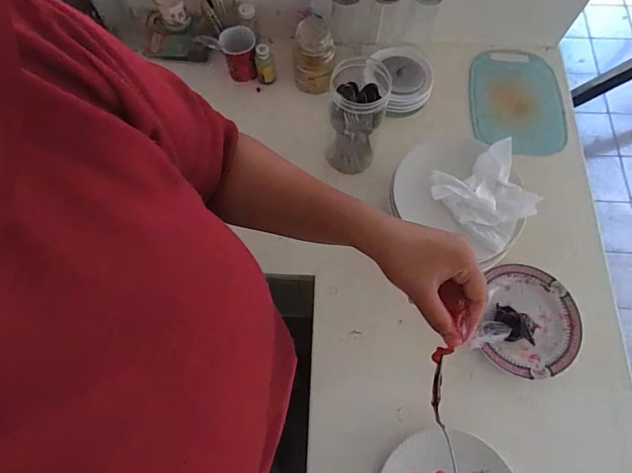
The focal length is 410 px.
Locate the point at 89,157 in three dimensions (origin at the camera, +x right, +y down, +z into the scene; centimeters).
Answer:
(-12.0, -4.2, 21.4)

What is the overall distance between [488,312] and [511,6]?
0.587 metres

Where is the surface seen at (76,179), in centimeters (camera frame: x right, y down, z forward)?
(-12.3, -3.0, 20.9)

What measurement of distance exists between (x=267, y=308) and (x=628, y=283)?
157.6 centimetres

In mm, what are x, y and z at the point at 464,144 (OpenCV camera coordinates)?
(241, -149, 653)

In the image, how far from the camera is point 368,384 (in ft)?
2.147

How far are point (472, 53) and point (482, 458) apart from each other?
74.2cm

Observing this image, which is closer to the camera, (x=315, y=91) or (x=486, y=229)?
(x=486, y=229)

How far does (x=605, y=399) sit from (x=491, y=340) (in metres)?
0.210

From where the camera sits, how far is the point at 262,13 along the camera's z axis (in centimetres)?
77.9

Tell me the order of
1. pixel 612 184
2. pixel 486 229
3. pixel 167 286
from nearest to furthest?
pixel 167 286
pixel 486 229
pixel 612 184

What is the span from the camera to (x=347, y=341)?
67.2 centimetres

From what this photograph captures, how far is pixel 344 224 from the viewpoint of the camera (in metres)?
0.388

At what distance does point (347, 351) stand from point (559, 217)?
450 millimetres

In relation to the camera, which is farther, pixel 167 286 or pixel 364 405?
pixel 364 405

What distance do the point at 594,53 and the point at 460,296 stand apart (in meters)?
1.972

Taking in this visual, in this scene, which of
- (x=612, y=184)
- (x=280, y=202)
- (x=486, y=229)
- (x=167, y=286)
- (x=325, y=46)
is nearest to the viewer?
(x=167, y=286)

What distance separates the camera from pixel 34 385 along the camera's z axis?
0.609 feet

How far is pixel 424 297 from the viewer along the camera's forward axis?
0.360 m

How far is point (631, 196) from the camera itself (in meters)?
1.540

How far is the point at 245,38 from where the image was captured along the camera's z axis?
29.78 inches

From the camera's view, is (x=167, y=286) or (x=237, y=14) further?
(x=237, y=14)

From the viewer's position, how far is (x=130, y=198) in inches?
9.17
